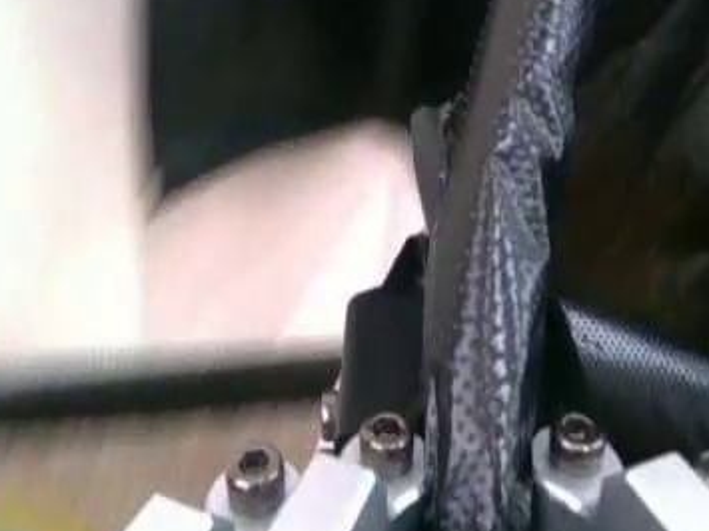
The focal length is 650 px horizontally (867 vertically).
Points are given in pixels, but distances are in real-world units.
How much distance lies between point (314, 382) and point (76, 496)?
0.682ft

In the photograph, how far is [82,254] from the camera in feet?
1.552

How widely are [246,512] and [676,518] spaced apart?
5.4 cm

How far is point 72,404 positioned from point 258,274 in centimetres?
16.4

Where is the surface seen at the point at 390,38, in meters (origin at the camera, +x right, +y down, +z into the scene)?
(0.027, -0.122, 0.466)

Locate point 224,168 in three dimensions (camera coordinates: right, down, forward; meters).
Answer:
(-0.080, -0.045, 0.409)

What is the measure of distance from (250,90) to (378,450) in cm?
33.1

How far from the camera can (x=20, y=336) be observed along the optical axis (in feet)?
1.592

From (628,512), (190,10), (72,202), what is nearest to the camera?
(628,512)

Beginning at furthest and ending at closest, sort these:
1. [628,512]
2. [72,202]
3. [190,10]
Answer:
[72,202]
[190,10]
[628,512]

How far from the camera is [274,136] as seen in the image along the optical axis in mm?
428

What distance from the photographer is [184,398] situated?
55.6 centimetres

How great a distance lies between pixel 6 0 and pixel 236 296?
0.772 feet

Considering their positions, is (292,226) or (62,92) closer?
(62,92)

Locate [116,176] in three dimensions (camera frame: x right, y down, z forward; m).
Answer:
(-0.162, -0.046, 0.453)

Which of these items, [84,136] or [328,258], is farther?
[328,258]

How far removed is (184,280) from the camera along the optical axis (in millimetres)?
514

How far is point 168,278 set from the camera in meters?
0.509

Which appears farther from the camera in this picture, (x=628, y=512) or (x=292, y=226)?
(x=292, y=226)

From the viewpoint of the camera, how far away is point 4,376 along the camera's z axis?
494 mm

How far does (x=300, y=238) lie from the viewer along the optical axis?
0.528 metres

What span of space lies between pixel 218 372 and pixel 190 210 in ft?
0.406

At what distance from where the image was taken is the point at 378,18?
1.494 ft
